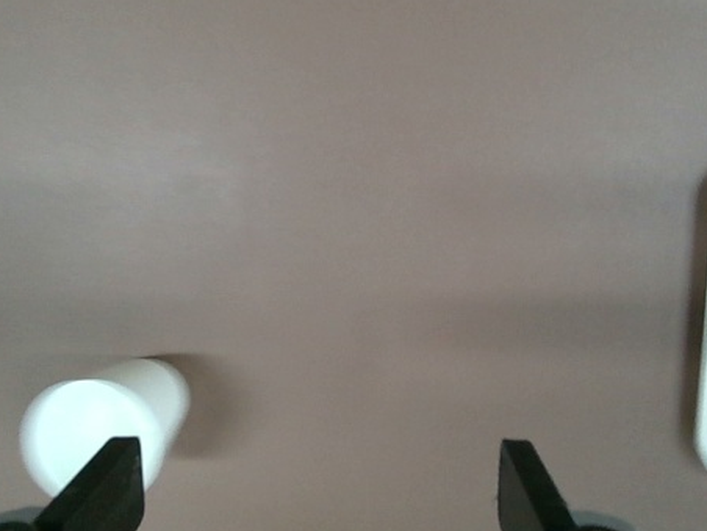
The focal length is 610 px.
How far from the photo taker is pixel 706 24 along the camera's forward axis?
386 mm

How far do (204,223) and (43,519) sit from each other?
312 mm

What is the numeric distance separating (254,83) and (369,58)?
8.0 cm

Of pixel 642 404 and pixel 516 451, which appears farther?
pixel 642 404

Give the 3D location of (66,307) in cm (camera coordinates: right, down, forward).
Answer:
(-20.4, 3.0, 43.1)

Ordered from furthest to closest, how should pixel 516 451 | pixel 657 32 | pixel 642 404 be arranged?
pixel 642 404 → pixel 657 32 → pixel 516 451

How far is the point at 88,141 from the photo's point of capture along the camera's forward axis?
16.35 inches

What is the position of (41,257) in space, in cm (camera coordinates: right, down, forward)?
(-22.0, -0.6, 42.8)

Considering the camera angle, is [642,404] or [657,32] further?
[642,404]

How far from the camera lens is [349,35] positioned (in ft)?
1.305

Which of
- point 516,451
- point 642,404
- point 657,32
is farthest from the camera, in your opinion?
point 642,404

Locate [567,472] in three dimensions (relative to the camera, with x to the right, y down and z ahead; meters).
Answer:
(0.150, 0.145, 0.429)

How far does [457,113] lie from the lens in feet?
1.315

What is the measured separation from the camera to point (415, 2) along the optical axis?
1.289ft

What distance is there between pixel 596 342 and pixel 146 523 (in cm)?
34.8

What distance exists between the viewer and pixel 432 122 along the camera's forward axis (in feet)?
1.320

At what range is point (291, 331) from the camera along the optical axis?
425 mm

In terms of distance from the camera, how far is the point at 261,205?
415 mm

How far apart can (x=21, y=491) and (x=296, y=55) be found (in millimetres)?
372

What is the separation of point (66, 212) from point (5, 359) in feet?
0.385

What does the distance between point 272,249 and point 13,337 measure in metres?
0.199

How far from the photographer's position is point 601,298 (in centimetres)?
41.2

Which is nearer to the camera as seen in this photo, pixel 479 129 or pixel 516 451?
pixel 516 451
